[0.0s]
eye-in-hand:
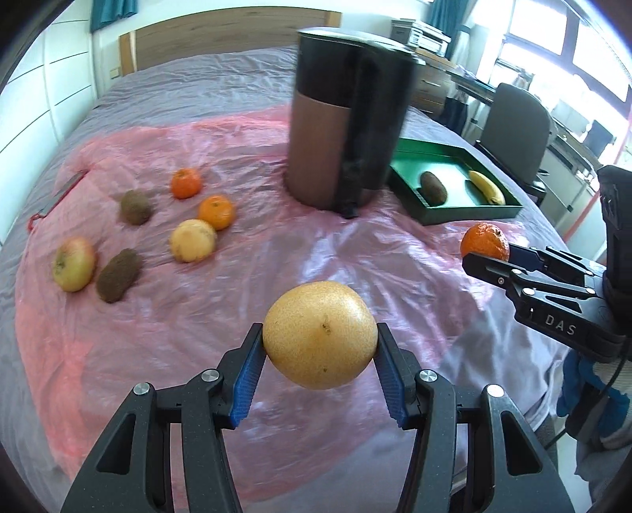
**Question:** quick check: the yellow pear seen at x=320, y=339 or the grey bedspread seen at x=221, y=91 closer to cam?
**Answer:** yellow pear

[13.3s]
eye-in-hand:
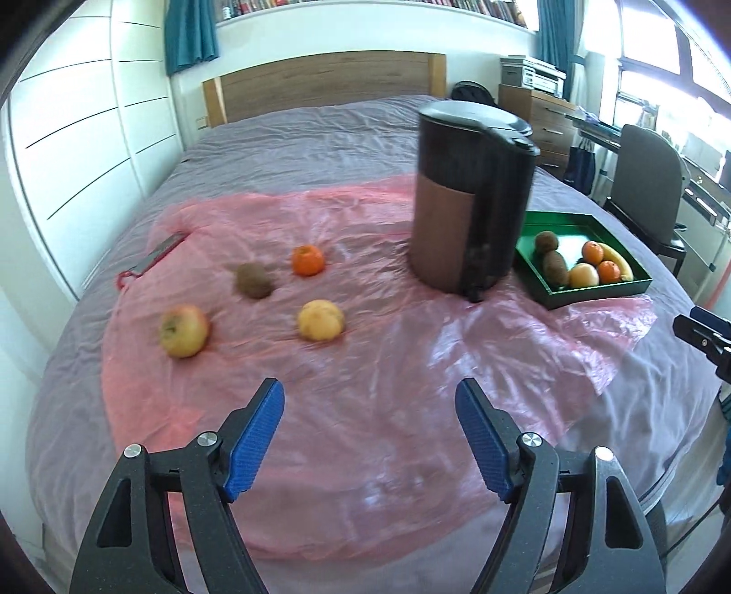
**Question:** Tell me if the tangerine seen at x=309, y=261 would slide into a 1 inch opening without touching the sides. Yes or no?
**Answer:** no

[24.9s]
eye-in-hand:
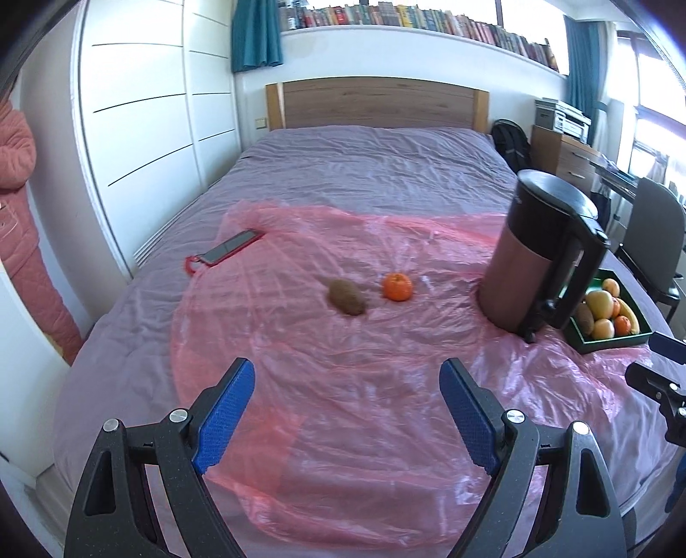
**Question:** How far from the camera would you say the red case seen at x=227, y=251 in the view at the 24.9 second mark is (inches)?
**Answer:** 22.0

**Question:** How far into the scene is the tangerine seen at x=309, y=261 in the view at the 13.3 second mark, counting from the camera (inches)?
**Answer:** 15.2

